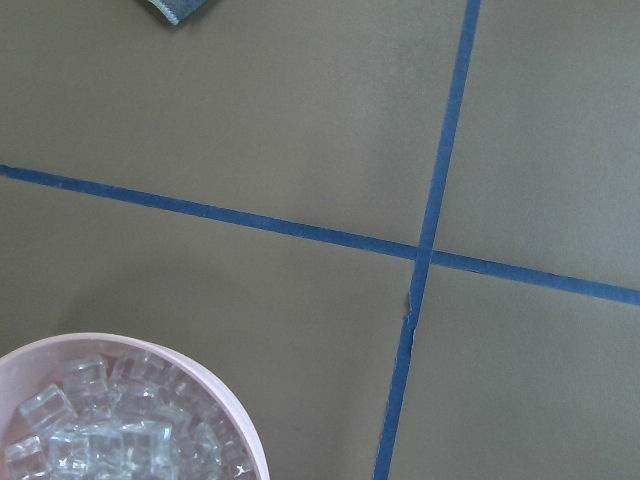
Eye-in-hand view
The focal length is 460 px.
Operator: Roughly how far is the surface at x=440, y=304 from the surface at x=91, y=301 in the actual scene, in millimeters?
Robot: roughly 263 mm
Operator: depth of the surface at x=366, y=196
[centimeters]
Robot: It's roughly 34.3 cm from the lens.
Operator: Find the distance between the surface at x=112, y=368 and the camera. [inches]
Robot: Maybe 11.8 in.
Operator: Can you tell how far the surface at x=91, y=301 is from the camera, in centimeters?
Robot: 35.5 cm from the camera.
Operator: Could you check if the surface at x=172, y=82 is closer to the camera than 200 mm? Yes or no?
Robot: no
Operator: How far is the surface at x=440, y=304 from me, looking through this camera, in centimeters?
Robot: Looks like 32.9 cm.
